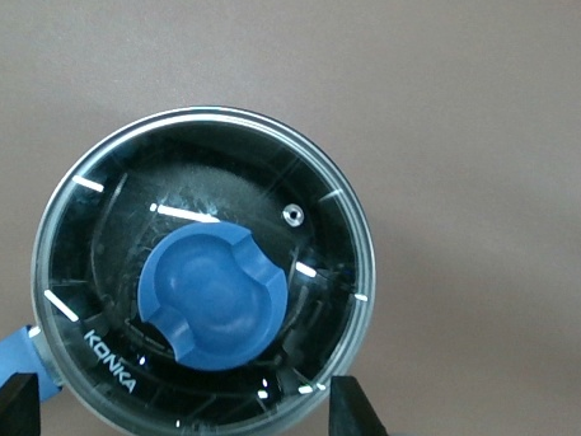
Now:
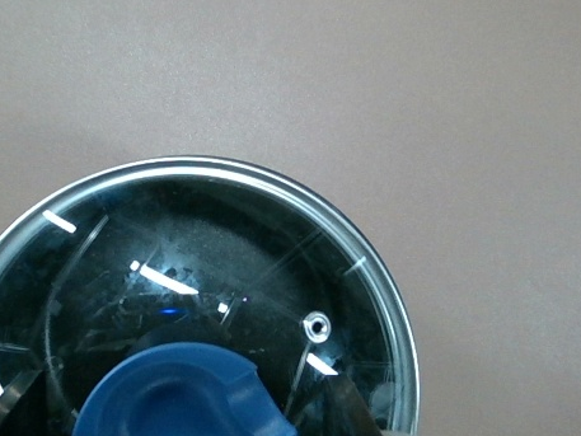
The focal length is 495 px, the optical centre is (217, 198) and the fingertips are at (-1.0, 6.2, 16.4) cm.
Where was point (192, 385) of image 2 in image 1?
[212, 247]
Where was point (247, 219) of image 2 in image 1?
[237, 160]
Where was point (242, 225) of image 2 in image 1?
[234, 166]
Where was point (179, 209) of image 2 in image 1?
[183, 158]
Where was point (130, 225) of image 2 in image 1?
[146, 177]
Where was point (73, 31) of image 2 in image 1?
[79, 27]
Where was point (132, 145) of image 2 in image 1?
[139, 112]
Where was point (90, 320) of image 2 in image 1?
[127, 257]
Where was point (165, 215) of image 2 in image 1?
[173, 165]
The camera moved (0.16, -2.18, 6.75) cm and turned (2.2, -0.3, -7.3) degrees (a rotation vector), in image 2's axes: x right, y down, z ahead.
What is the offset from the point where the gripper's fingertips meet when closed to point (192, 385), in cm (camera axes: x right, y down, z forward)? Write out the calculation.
Same point in image 1: (212, 247)
Lens distortion: small
Corrected for the turn = (212, 247) rotated by (-2.2, 0.3, 7.3) degrees = (207, 265)
Shift in y = 265 - 385 = -120 px
Pixels from centre = 265 - 198 = 67 px
Depth = (focal length · move down - pixels from centre · move ahead) / shift = (495 · (-2.18) - 67 · 6.75) / (-120) = (-1079.1 - 452.25) / (-120) = -1531.35 / (-120) = 12.8 cm
Right of the camera = (x - centre x) · depth / focal length = (192 - 217) · 12.8 / 495 = -0.6 cm
Down from the camera = (y - centre y) · depth / focal length = (385 - 198) · 12.8 / 495 = 4.8 cm
Offset = (right, down, depth) - fingertips = (-0.6, 4.8, 12.8) - (-1.0, 6.2, 16.4) = (0.4, -1.4, -3.6) cm
Would closing now pinch that exact spot? maybe
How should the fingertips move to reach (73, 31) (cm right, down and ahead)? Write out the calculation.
Same point in image 1: (79, 27)
Lens distortion: small
Corrected for the turn = (79, 27) rotated by (-2.2, 0.3, 7.3) degrees = (105, 33)
Shift in x = 105 - 73 = 32 px
Pixels from centre = 105 - 217 = -112 px
Depth = (focal length · move right - pixels from centre · move ahead) / shift = (495 · 0.16 - (-112) · 6.75) / 32 = (79.2 - (-756)) / 32 = 835.2 / 32 = 26.1 cm
Right of the camera = (x - centre x) · depth / focal length = (73 - 217) · 26.1 / 495 = -7.6 cm
Down from the camera = (y - centre y) · depth / focal length = (31 - 198) · 26.1 / 495 = -8.8 cm
Offset = (right, down, depth) - fingertips = (-7.6, -8.8, 26.1) - (-1.0, 6.2, 16.4) = (-6.6, -15.0, 9.7) cm
Would closing now pinch that exact spot? no
